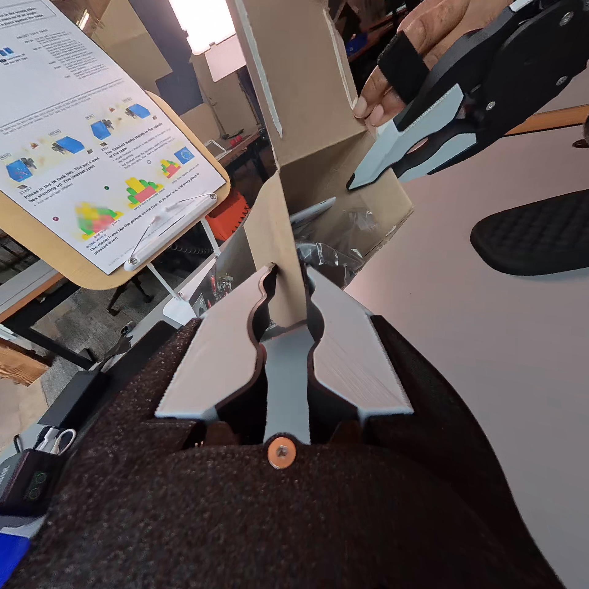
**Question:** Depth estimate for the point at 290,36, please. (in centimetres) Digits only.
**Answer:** 16.4

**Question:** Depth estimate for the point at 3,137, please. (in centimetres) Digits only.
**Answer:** 34.9

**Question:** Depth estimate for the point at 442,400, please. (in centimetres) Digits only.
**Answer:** 6.7

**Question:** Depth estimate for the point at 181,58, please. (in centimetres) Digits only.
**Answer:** 56.0

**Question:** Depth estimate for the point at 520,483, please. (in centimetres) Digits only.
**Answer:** 19.5

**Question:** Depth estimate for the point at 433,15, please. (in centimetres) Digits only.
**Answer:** 17.2

